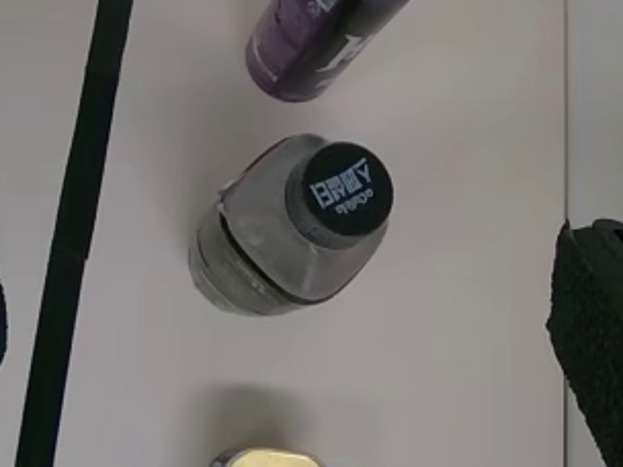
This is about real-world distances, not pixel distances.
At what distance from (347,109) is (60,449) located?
255 mm

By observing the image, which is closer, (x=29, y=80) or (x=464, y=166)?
(x=29, y=80)

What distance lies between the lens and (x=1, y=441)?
40.4cm

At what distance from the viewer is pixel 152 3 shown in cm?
47.6

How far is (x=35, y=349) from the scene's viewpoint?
418 mm

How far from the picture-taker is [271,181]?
334mm

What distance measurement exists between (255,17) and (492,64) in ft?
0.553

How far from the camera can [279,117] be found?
487mm

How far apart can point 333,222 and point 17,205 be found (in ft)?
0.671

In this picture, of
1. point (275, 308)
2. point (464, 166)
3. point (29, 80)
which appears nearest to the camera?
point (275, 308)

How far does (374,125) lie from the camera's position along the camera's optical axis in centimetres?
50.7

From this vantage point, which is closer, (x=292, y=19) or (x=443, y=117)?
(x=292, y=19)

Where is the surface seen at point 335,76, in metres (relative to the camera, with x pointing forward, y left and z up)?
(0.464, -0.014, 0.091)

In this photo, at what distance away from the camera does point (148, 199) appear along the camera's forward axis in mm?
452

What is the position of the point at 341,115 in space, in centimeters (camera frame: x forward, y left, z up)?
(50.1, -1.9, 7.4)

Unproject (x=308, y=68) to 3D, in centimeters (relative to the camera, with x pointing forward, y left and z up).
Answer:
(44.2, 0.2, 9.1)

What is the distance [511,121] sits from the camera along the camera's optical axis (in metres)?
0.541

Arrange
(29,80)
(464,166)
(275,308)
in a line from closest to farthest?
(275,308) < (29,80) < (464,166)

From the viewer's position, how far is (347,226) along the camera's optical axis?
1.008 feet

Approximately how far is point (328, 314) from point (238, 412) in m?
0.076

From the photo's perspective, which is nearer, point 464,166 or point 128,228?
point 128,228

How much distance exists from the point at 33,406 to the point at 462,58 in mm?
342

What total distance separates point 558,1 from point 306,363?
0.327 meters
